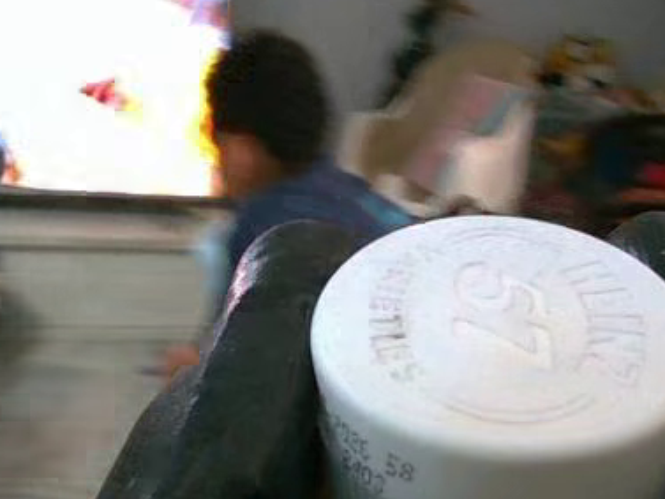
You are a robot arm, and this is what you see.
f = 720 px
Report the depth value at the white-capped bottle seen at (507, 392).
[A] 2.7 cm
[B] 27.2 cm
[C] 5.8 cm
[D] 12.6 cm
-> [C]
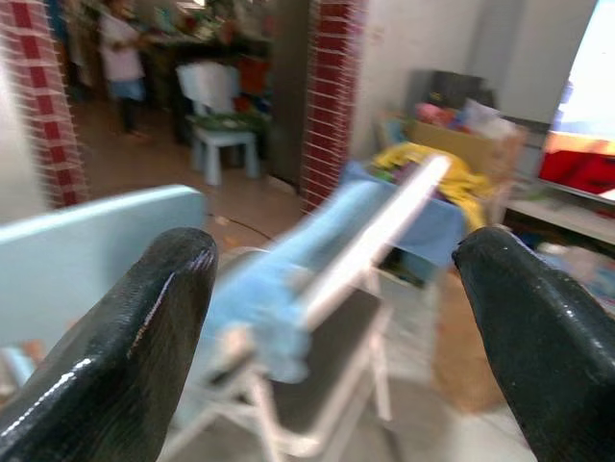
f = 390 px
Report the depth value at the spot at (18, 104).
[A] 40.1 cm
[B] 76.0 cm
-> [B]
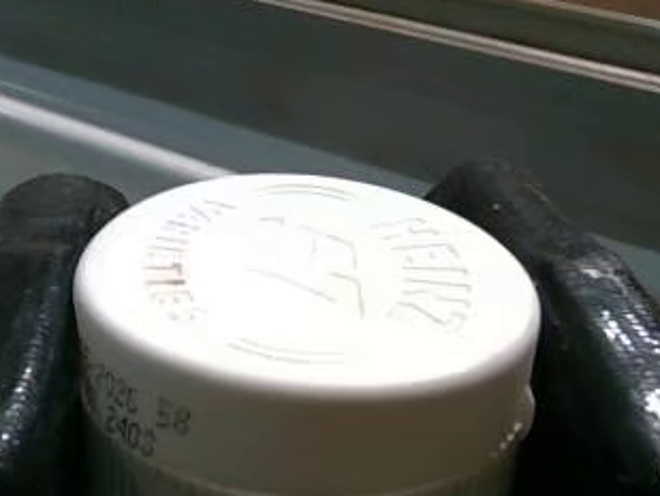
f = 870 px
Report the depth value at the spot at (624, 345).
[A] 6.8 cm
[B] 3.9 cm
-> [A]
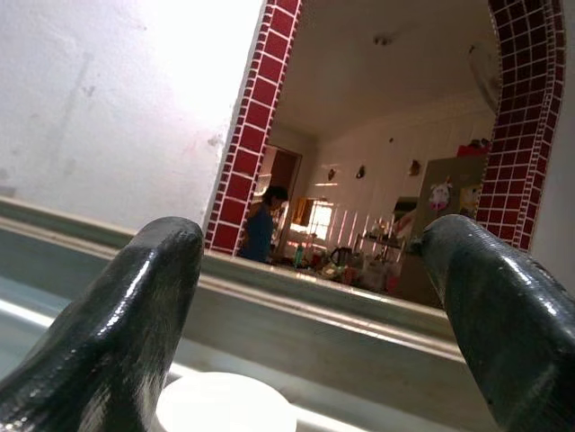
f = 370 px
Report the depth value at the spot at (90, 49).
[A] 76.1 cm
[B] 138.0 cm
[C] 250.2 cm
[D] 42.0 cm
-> [A]
